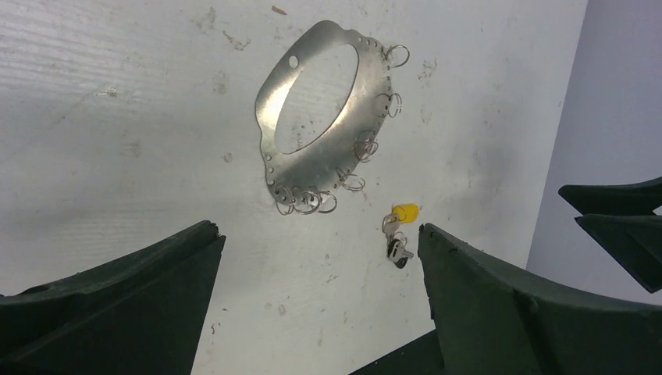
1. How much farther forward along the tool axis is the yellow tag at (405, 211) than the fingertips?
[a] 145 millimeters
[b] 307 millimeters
a
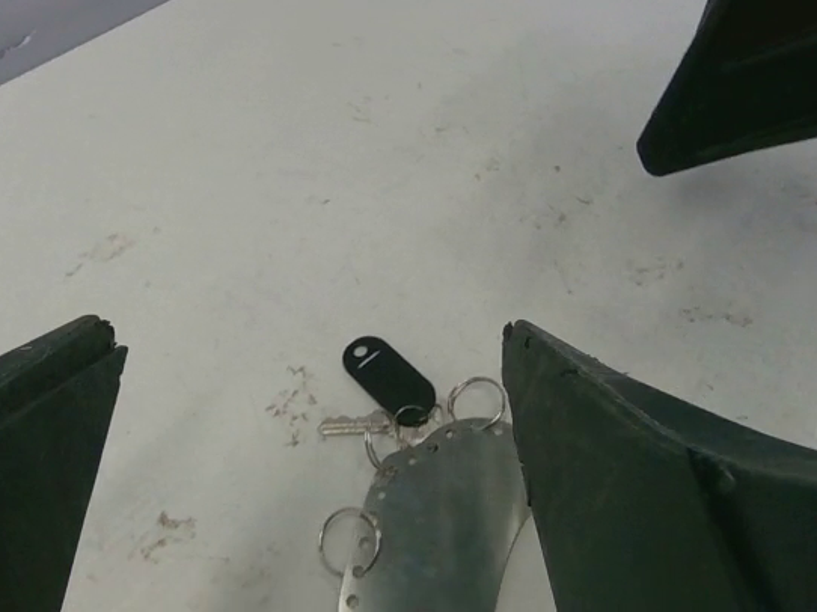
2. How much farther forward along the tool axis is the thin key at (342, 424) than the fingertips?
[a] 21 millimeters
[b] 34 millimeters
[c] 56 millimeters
b
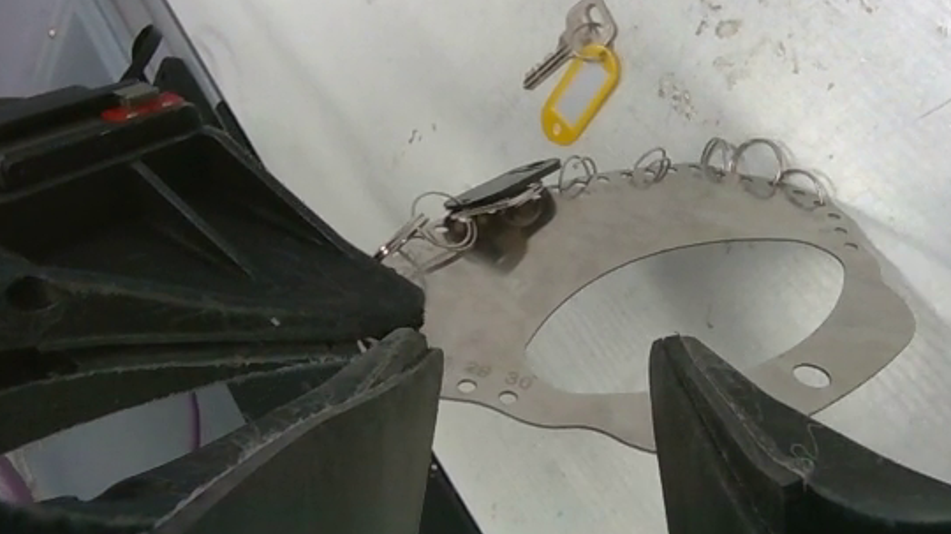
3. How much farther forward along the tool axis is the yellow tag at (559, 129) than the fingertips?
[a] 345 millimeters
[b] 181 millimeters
b
